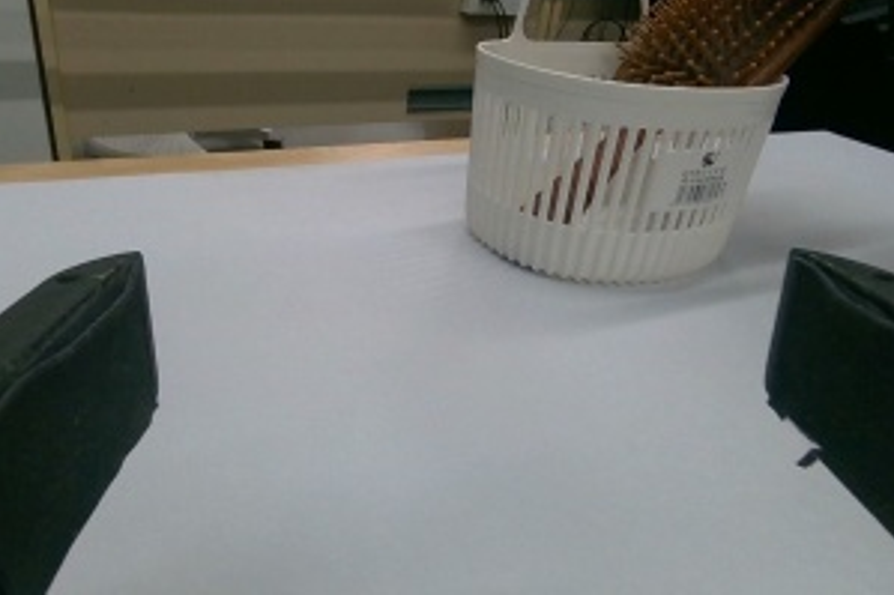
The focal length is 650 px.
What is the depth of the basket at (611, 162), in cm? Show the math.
Physical size ≈ 14.5 cm
Opposite edges: (477, 70), (751, 173)
Size in pixels = √((751 - 477)² + (173 - 70)²) = 293 px
Distance = focal length · physical size / size in pixels = 650 · 14.5 / 293 = 32.2 cm
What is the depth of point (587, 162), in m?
0.297
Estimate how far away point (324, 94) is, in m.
1.532
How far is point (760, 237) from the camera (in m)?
0.397
